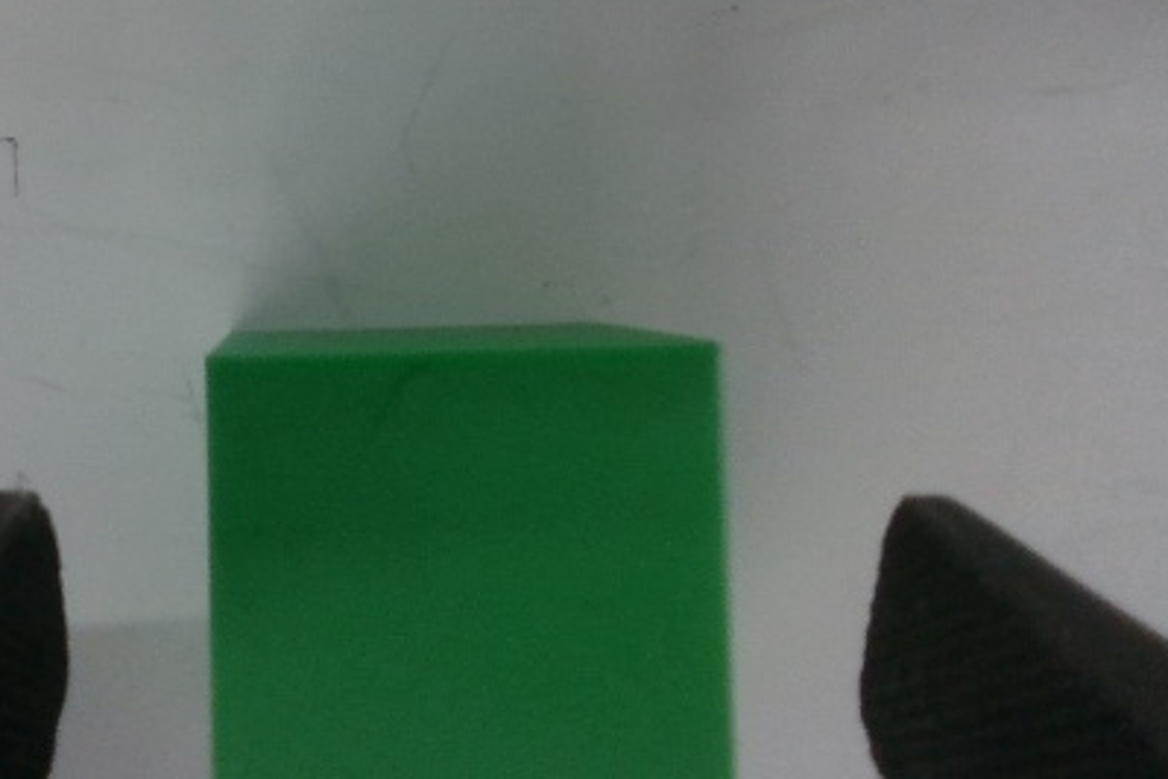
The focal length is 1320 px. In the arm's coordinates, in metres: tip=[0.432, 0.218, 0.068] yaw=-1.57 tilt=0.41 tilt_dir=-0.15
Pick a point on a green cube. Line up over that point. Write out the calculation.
Green cube: pixel (472, 546)
Where the gripper would land: (448, 575)
Gap right in the image ≈ 0.003 m
Gap up in the image ≈ 0.002 m
Image right, in the arm's axes = (cos(yaw), sin(yaw)) = (cos(-1.57), sin(-1.57)) = (0.001, -1.000)
Image up, in the arm's axes = (-sin(yaw), cos(yaw)) = (1.000, 0.001)
Move = gap right * image right + gap up * image up = 0.003 * (0.001, -1.000) + 0.002 * (1.000, 0.001) = (0.002, -0.003) m
Target = tip + move = (0.432, 0.218) + (0.002, -0.003) = (0.434, 0.215) m
Length of the move = sqrt(0.002^2 + (-0.003)^2) = 0.004 m
Lined up before the move (within 0.02 m)? 0.004 < 0.02, so yes
